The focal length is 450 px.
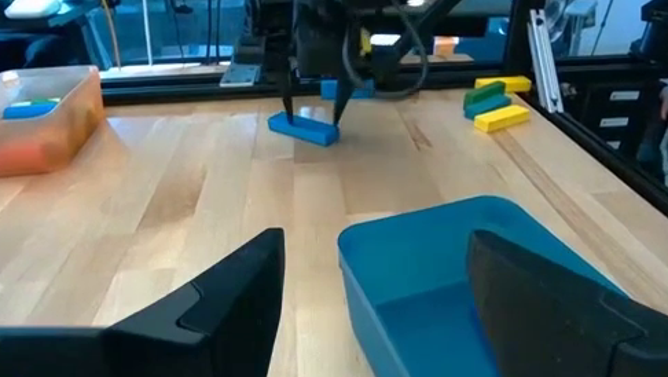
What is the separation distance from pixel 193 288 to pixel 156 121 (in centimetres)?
56.8

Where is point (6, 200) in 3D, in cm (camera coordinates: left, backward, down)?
(32.8, -43.4, 1.2)

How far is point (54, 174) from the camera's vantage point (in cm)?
47.5

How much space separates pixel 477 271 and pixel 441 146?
43.4 centimetres

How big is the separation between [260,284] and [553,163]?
47.0 centimetres

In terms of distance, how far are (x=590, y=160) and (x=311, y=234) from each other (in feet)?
1.055

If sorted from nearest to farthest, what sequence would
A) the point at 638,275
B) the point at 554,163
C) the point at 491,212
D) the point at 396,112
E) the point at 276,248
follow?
the point at 276,248 < the point at 491,212 < the point at 638,275 < the point at 554,163 < the point at 396,112

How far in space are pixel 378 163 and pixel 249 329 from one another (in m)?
0.416

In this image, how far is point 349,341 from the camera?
29.0 centimetres

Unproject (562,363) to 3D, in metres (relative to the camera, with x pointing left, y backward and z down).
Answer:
(-0.035, -0.070, 0.027)

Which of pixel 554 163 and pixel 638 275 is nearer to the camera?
pixel 638 275

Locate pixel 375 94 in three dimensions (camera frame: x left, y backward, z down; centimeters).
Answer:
(-6.1, -65.6, -13.9)

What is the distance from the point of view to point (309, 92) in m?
0.654

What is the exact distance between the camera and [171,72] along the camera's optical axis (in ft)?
2.351

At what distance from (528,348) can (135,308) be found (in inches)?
11.76

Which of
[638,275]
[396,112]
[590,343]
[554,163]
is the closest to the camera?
[590,343]

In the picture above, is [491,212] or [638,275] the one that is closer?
[491,212]

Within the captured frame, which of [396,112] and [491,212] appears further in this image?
[396,112]

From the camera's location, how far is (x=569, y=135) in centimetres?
54.3

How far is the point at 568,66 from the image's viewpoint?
26.95 inches

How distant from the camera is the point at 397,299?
312mm

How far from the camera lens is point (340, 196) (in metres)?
0.435

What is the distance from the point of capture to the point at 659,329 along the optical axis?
6.2 centimetres
